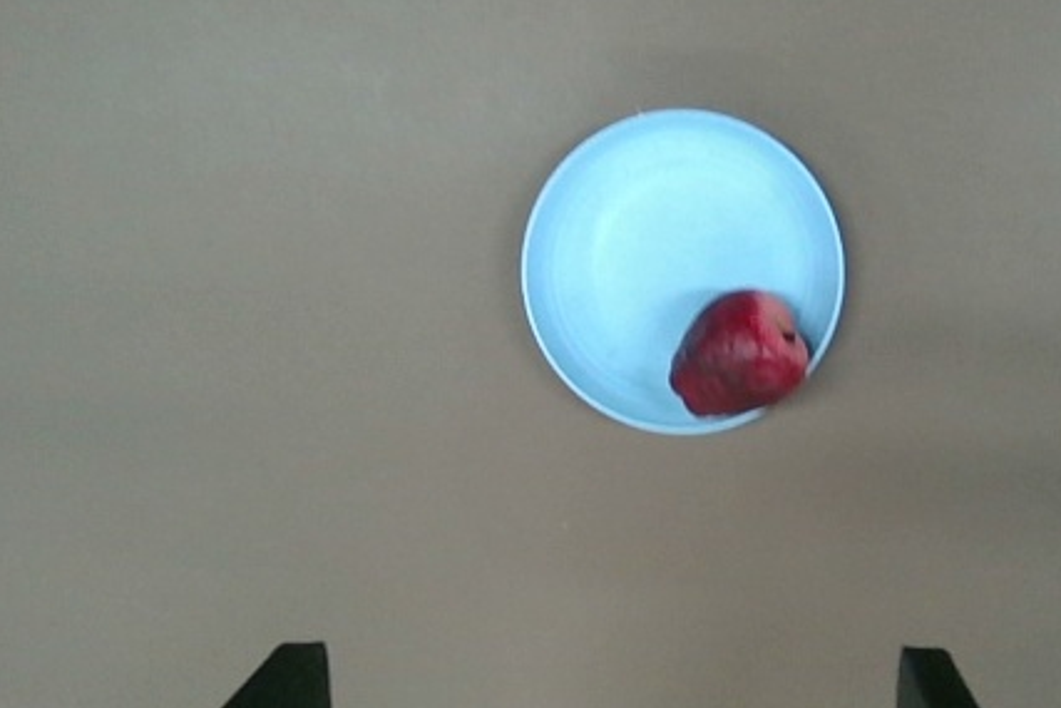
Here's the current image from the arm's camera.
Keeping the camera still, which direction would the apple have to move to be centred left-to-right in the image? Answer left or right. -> left
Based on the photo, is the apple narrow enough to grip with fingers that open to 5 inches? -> yep
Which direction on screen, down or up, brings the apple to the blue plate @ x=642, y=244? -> up
